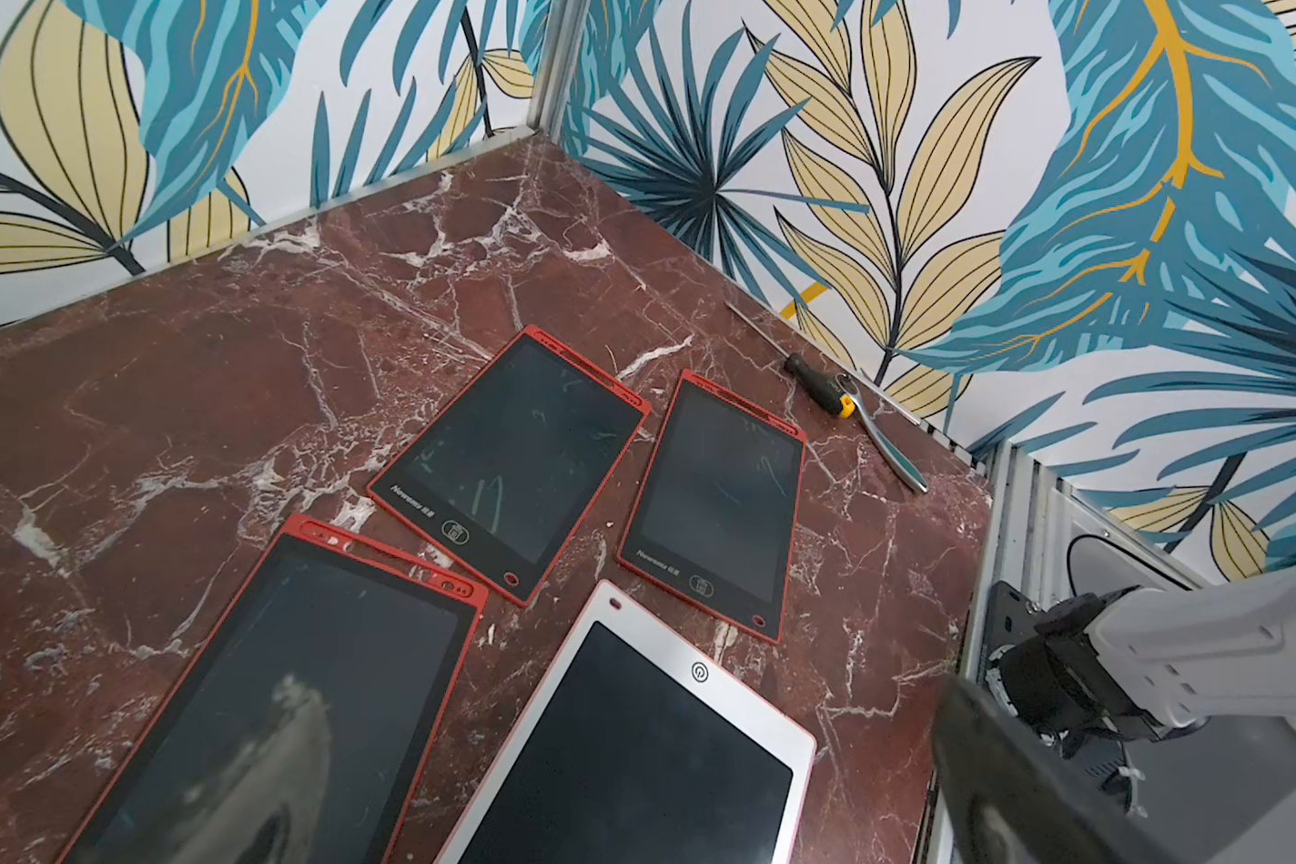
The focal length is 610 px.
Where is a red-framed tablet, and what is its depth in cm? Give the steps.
Location: (499, 476)
Endpoints: (446, 405), (588, 508)
Apparent size = √((588 − 446)² + (508 − 405)²) = 175 px
Physical size ≈ 14.4 cm
Depth = focal length × physical size / apparent size = 610 × 14.4 / 175 = 50.2 cm
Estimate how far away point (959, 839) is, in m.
0.088
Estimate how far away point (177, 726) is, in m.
0.330
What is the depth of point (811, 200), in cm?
74.2
